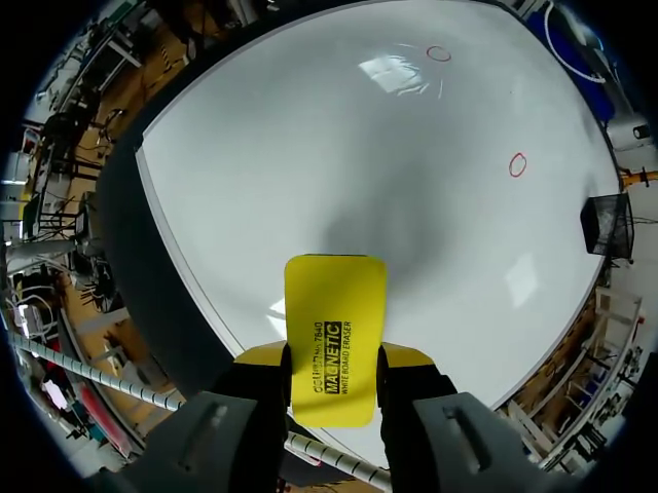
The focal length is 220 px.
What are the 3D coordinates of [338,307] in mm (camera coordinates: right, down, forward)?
(2, 25, 94)

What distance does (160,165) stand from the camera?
17.6 cm

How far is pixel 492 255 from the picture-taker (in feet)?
0.547

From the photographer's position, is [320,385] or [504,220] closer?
[320,385]

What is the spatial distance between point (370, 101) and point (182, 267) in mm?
244

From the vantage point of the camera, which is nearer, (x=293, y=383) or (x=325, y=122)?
(x=293, y=383)

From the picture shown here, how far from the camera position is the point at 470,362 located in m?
0.174

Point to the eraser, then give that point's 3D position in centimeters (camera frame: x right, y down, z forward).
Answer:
(336, 340), at (0.1, 4.0, 9.3)

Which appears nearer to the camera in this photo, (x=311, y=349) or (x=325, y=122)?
(x=311, y=349)

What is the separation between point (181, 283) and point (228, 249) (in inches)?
2.94

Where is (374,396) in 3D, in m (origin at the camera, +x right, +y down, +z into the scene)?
(0.021, 0.075, 0.092)

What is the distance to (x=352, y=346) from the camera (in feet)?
0.304

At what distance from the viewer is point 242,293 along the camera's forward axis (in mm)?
179

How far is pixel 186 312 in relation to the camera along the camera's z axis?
0.609 ft

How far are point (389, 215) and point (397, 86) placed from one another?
13.4cm

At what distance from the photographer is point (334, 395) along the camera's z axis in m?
0.093

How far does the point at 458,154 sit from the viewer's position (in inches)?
6.41

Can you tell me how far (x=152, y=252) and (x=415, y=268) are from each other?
0.905 ft
